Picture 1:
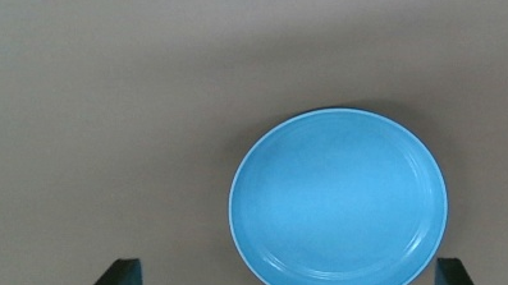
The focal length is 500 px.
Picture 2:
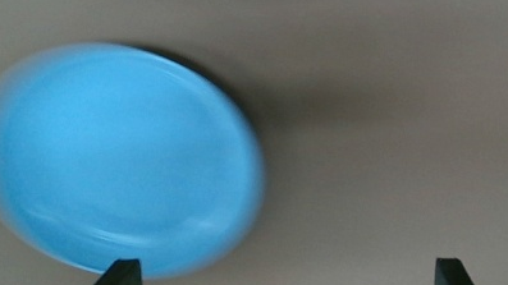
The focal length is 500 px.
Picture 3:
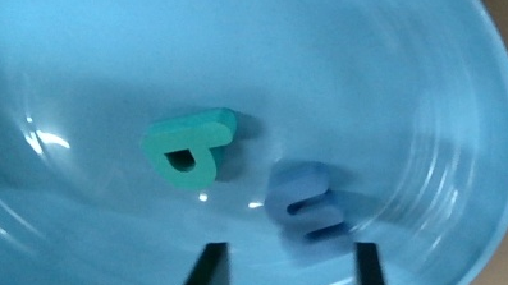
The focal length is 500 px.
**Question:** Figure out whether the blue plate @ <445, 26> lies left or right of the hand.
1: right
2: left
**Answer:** 1

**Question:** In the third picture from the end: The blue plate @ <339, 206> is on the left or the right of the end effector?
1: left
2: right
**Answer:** 2

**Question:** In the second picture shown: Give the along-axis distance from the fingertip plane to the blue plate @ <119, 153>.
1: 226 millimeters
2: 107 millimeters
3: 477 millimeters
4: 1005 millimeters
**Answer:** 1

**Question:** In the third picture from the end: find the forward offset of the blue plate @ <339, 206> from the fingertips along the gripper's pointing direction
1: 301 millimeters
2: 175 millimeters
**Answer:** 1

